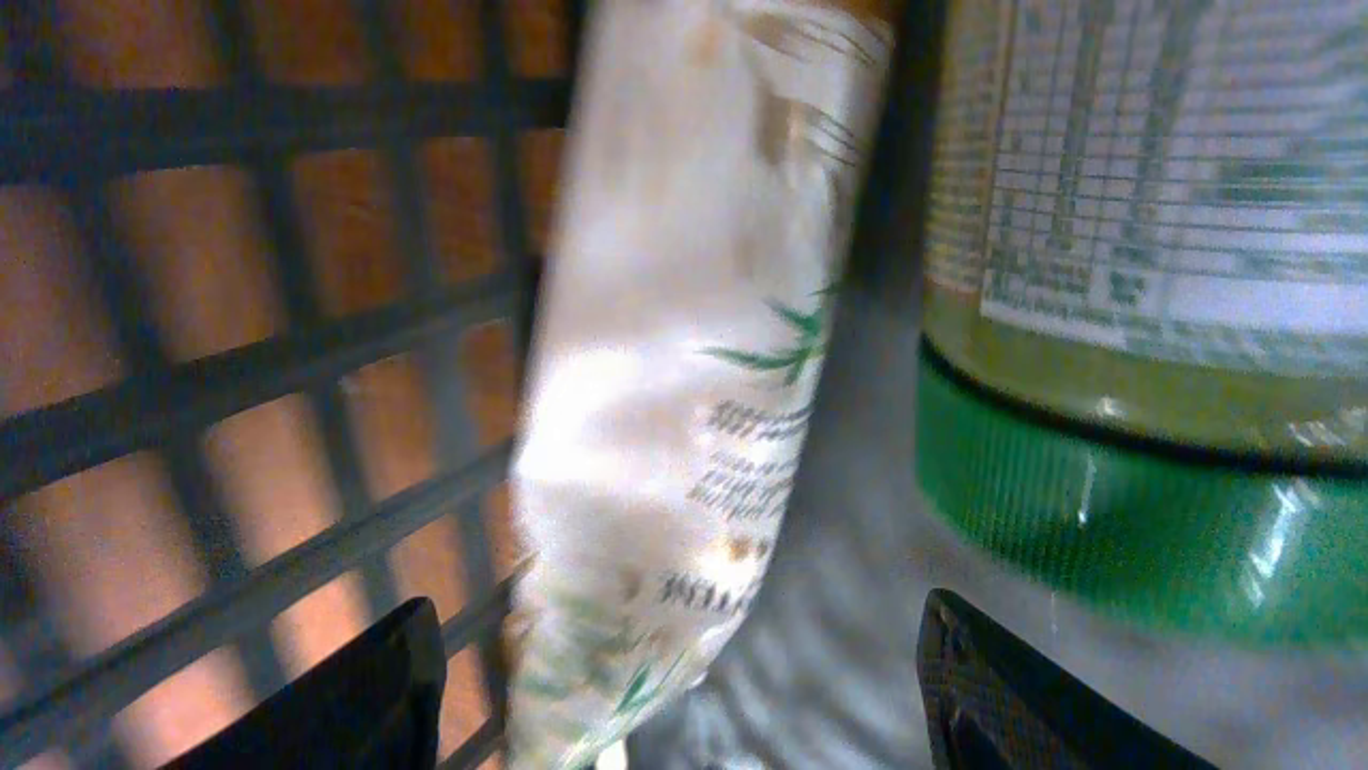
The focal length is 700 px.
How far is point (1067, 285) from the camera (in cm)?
7.5
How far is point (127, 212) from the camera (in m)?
0.090
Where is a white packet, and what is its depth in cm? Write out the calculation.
Position in the image: (685, 364)
Edge pixels: (531, 356), (811, 403)
Span in pixels = sqrt((811 - 531)**2 + (403 - 356)**2) = 284 px
Physical span ~ 5.7 cm
Depth = focal length * physical span / span in pixels = 700 * 5.7 / 284 = 14.0 cm
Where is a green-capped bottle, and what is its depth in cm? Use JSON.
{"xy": [1144, 257], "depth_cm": 6.9}
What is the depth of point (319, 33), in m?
0.104
